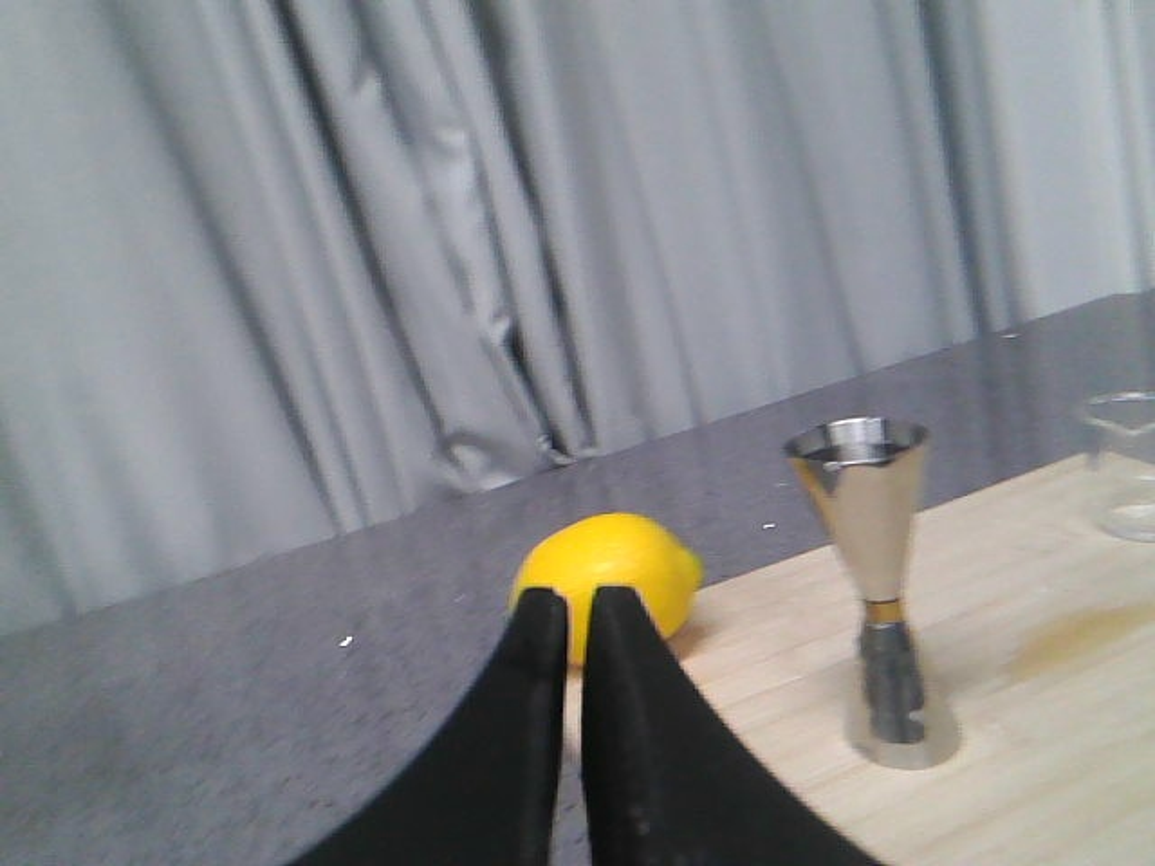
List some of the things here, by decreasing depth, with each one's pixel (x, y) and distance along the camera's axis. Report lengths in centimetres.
- gray curtain: [275, 276]; 68.1 cm
- yellow lemon: [628, 549]; 39.2 cm
- metal jigger: [863, 477]; 28.5 cm

